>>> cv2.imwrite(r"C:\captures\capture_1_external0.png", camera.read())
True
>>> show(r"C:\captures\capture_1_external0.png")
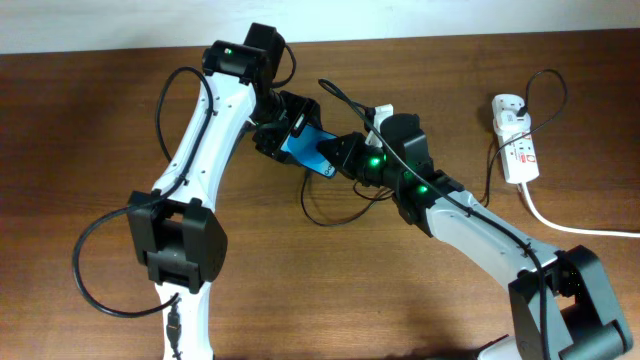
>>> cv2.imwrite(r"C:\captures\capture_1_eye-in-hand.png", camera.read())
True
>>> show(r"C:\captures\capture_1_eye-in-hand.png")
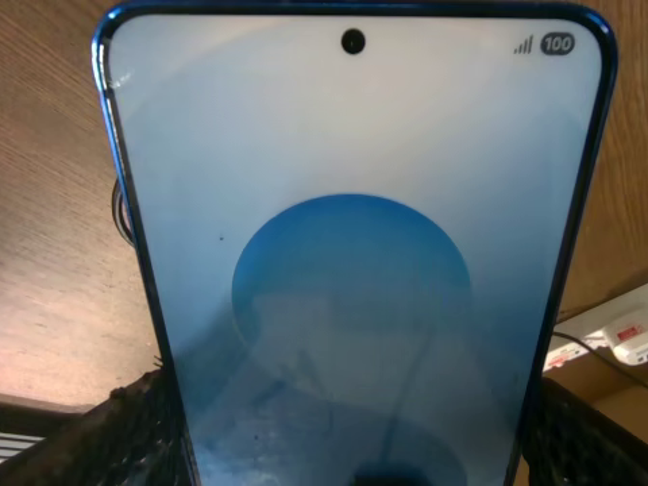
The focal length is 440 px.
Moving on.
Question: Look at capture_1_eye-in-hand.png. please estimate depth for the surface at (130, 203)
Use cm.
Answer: Estimated at 7.4 centimeters.

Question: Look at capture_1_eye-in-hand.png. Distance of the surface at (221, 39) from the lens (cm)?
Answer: The depth is 6.3 centimeters.

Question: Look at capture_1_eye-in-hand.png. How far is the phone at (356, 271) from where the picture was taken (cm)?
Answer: It's 7.6 centimeters away.

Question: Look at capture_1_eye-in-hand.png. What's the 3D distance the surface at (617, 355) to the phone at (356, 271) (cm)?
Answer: Estimated: 46.8 centimeters.

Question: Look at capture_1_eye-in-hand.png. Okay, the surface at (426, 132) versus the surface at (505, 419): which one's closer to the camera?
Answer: Should be the surface at (426, 132).

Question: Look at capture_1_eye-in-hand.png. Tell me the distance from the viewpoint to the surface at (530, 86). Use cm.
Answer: It's 6.1 centimeters away.

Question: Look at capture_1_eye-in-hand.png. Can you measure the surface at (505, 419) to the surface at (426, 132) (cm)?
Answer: Roughly 6.2 centimeters.

